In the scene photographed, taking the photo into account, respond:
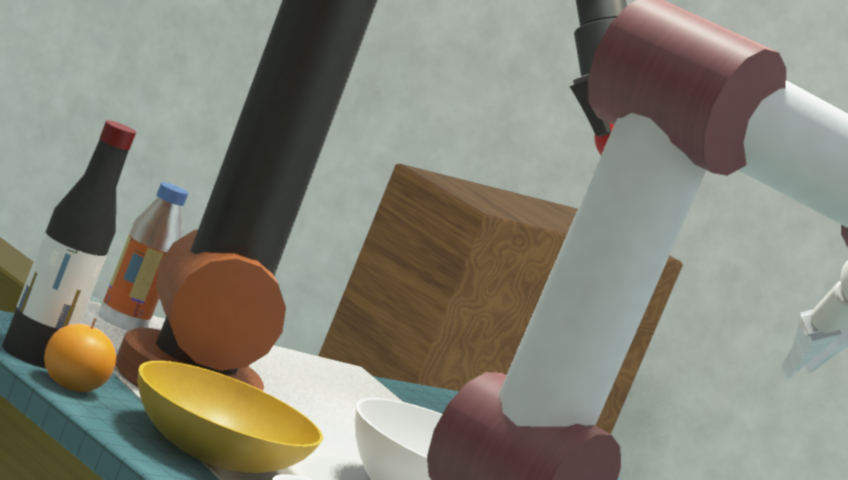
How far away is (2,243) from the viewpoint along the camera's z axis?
424.4cm

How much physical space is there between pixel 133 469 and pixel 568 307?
1.519 ft

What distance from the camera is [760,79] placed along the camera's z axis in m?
2.096

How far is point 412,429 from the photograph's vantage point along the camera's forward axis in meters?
2.677

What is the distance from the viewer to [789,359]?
96.74 inches

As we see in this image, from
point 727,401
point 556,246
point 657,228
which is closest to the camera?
point 657,228

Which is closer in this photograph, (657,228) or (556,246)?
(657,228)

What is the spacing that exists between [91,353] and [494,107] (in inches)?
130.28

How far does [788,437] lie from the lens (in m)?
5.607

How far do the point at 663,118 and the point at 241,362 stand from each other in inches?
26.28

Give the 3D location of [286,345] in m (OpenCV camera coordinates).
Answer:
(-0.291, 0.223, 5.927)

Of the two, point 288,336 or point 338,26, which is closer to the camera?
point 338,26

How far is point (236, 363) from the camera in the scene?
2618 mm

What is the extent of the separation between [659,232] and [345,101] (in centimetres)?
377.1

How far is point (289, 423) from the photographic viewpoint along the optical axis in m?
2.562

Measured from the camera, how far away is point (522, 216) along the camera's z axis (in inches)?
184.51

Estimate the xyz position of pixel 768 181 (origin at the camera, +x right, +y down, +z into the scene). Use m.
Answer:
(0.265, -0.045, 2.153)
